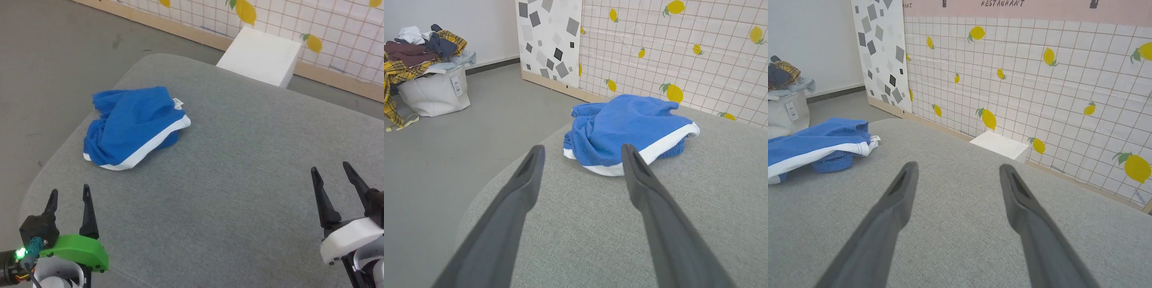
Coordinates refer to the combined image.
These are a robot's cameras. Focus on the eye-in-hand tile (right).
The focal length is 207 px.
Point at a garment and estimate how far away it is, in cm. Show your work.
Location: (809, 148)
Opposite edges: (804, 128), (820, 173)
Span in the image = sqrt((820 - 804)^2 + (173 - 128)^2) = 48 px
Real span ≈ 8.6 cm
Depth = focal length * real span / span in the image = 207 * 8.6 / 48 = 37.1 cm
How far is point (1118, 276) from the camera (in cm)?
21.8
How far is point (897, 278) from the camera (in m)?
0.216
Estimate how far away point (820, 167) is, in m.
0.358
